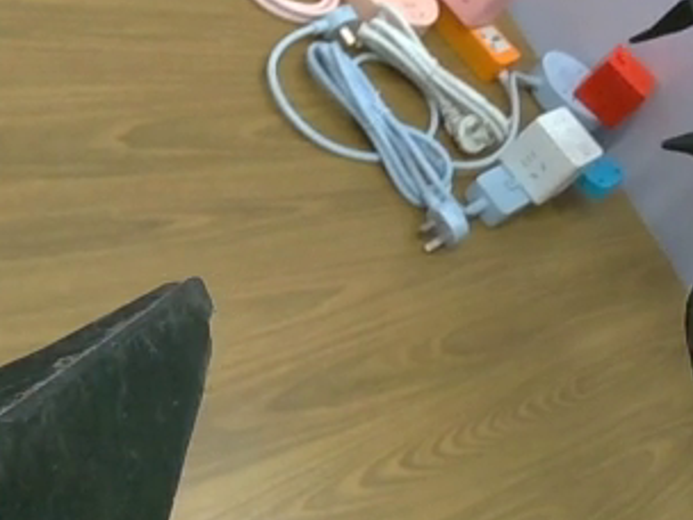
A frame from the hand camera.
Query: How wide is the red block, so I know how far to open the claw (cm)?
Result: About 7.4cm.
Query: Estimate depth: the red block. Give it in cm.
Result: 96.2cm, roughly.
